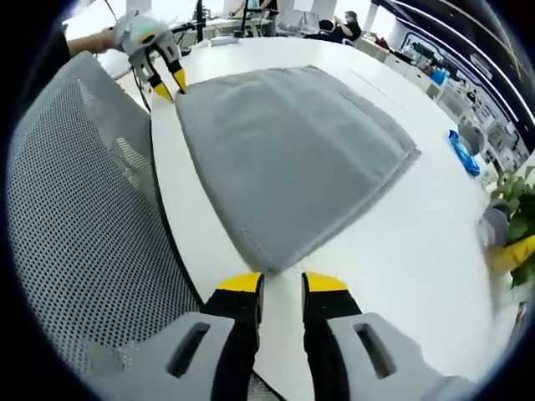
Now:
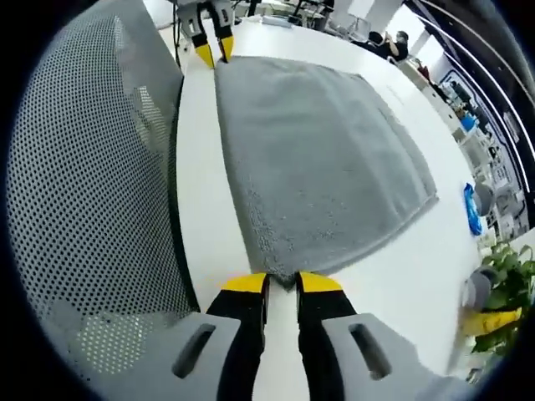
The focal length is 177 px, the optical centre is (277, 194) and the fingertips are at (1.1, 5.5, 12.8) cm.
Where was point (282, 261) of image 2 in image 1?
[270, 250]
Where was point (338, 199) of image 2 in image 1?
[309, 181]
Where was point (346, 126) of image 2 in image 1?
[304, 116]
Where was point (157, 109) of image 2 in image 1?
[139, 154]
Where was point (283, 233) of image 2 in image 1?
[266, 225]
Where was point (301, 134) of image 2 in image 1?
[261, 136]
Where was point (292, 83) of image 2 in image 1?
[243, 94]
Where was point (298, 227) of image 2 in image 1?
[278, 216]
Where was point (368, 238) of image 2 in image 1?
[348, 207]
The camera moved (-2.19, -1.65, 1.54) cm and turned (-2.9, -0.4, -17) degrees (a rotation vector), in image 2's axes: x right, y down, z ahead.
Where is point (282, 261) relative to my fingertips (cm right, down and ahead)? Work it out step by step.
Same point in image 1: (270, 250)
Lens distortion: small
With the camera's turn undone = (270, 250) rotated by (2.9, 0.4, 17) degrees = (257, 236)
Shift in x = 257 - 282 = -25 px
Pixels from centre = 257 - 277 = -20 px
Depth = (focal length * move right - pixels from centre * move ahead) / shift = (177 * (-2.19) - (-20) * 1.54) / (-25) = (-387.63 - (-30.8)) / (-25) = -356.83 / (-25) = 14.3 cm
Right of the camera ~ 0.4 cm
Down from the camera ~ 5.7 cm
From the fingertips = (right, down, depth) - fingertips = (0.4, 5.7, 14.3) - (1.1, 5.5, 12.8) = (-0.7, 0.2, 1.5) cm
Would closing now pinch that exact spot? no
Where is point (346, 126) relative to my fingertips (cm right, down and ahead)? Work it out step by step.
Same point in image 1: (304, 116)
Lens distortion: too large to triangulate
Depth by eye ~ 22.5 cm
Right of the camera ~ 9.8 cm
Down from the camera ~ -9.6 cm
From the fingertips = (right, down, depth) - fingertips = (9.8, -9.6, 22.5) - (1.1, 5.5, 12.8) = (8.7, -15.1, 9.7) cm
Would closing now pinch that exact spot? no
